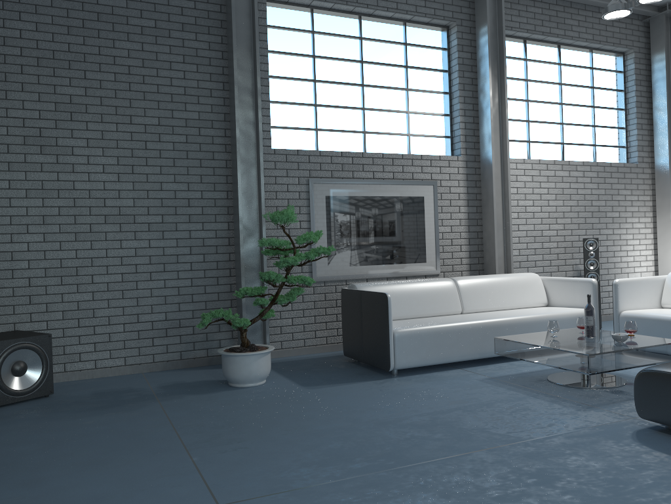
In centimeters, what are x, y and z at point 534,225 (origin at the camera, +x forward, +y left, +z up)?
(687, -235, 31)

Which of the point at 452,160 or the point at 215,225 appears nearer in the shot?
the point at 215,225

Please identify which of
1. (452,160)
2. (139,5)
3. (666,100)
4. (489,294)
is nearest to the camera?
(139,5)

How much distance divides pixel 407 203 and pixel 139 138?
274 centimetres

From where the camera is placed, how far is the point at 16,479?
2.68 metres

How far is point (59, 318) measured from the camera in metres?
4.80

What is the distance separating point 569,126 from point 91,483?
6.80m

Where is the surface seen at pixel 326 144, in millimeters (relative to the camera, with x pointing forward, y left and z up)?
(6014, 92, 1116)

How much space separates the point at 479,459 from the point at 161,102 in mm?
4012

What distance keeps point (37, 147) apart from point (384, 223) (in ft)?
10.7

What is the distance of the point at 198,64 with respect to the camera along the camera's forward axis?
529cm

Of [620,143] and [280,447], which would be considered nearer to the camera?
[280,447]

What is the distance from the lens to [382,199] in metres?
6.03

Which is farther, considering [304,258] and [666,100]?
[666,100]

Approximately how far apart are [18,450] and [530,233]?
562 cm

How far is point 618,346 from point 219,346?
330 cm

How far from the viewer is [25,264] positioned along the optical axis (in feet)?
15.4

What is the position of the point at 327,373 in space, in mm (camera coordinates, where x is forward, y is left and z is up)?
(4752, 67, -994)

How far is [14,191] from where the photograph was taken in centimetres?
468

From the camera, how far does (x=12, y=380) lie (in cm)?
408

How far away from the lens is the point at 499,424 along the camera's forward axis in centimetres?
325

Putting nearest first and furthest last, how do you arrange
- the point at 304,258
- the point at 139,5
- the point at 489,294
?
the point at 304,258 → the point at 139,5 → the point at 489,294

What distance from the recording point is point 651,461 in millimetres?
2629
